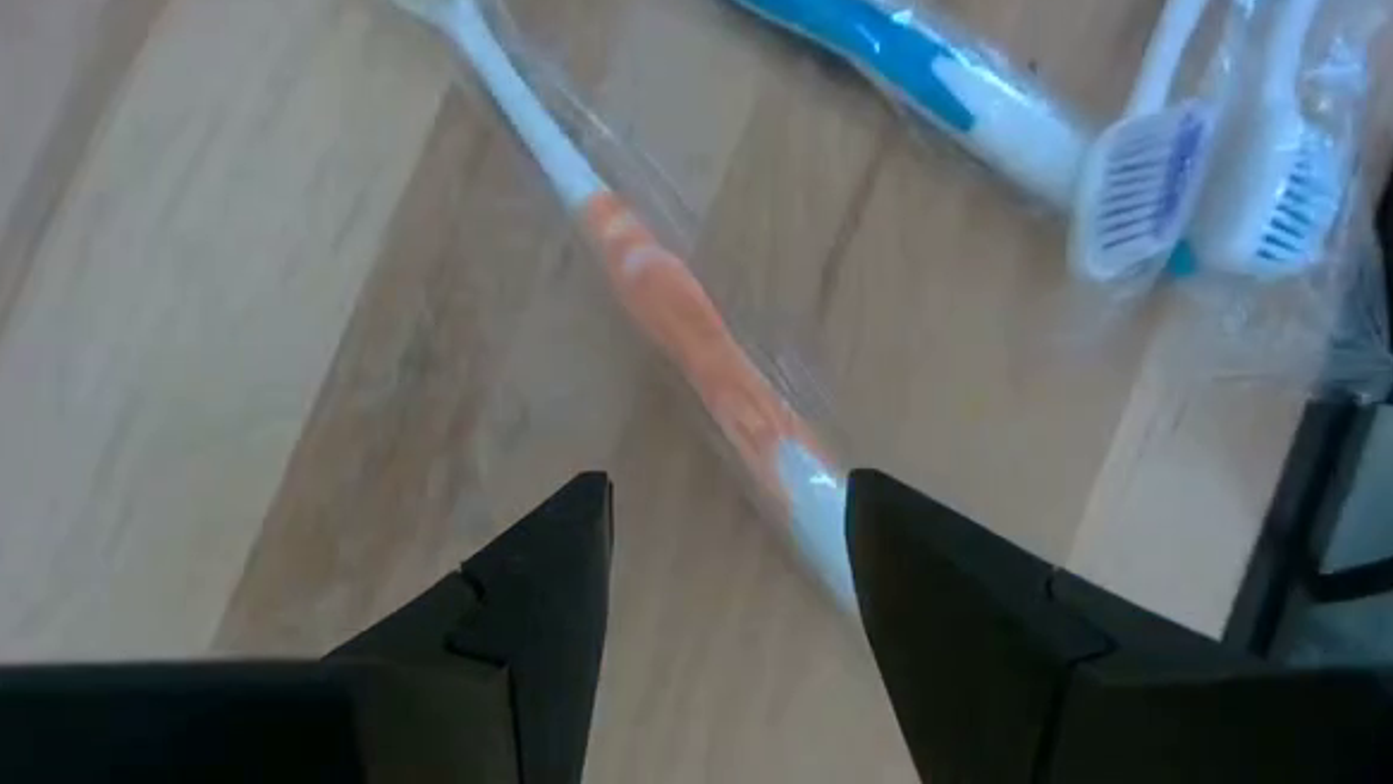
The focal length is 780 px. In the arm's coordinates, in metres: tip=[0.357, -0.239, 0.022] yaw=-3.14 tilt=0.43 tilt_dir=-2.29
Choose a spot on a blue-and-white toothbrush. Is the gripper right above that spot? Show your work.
Blue-and-white toothbrush: at (885, 44)
Spot straight below the gripper: (665, 466)
Gap right in the image ≈ 0.037 m
Gap up in the image ≈ 0.073 m
Image right, in the arm's axes = (cos(yaw), sin(yaw)) = (cos(-3.14), sin(-3.14)) = (-1.000, -0.002)
Image up, in the arm's axes = (-sin(yaw), cos(yaw)) = (0.002, -1.000)
Move = gap right × image right + gap up × image up = 0.037 × (-1.000, -0.002) + 0.073 × (0.002, -1.000) = (-0.037, -0.073) m
Target = tip + move = (0.357, -0.239) + (-0.037, -0.073) = (0.320, -0.312) m
Length of the move = √((-0.037)² + (-0.073)²) = 0.082 m
Lined up (within 0.02 m)? 0.082 ≥ 0.02, so no
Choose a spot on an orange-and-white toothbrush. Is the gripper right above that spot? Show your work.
Orange-and-white toothbrush: at (682, 321)
Spot straight below the gripper: (665, 466)
Gap right in the image ≈ 0.003 m
Gap up in the image ≈ 0.026 m
Image right, in the arm's axes = (cos(yaw), sin(yaw)) = (cos(-3.14), sin(-3.14)) = (-1.000, -0.002)
Image up, in the arm's axes = (-sin(yaw), cos(yaw)) = (0.002, -1.000)
Move = gap right × image right + gap up × image up = 0.003 × (-1.000, -0.002) + 0.026 × (0.002, -1.000) = (-0.003, -0.026) m
Target = tip + move = (0.357, -0.239) + (-0.003, -0.026) = (0.354, -0.265) m
Length of the move = √((-0.003)² + (-0.026)²) = 0.026 m
Lined up (within 0.02 m)? 0.026 ≥ 0.02, so no
